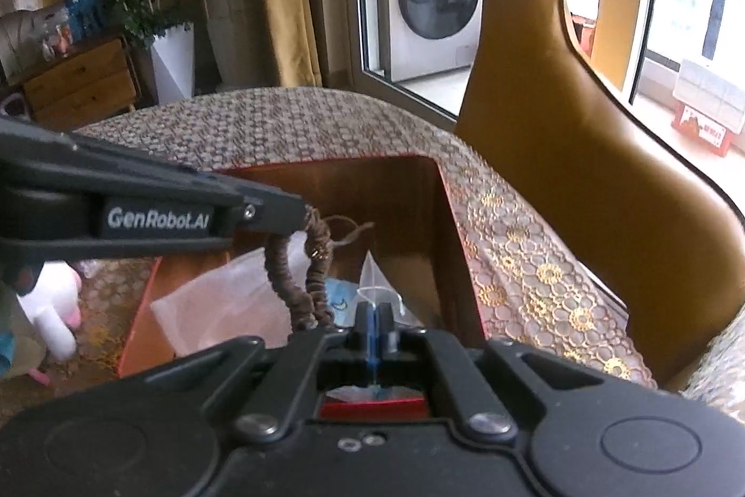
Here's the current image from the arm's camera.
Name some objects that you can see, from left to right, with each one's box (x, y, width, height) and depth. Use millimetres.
- white plush toy: [19, 261, 62, 100], 200 mm
- wooden drawer cabinet: [23, 38, 114, 92], 1273 mm
- brown open box: [119, 155, 365, 221], 292 mm
- white planter: [150, 25, 45, 80], 1438 mm
- clear plastic bag: [151, 232, 159, 124], 210 mm

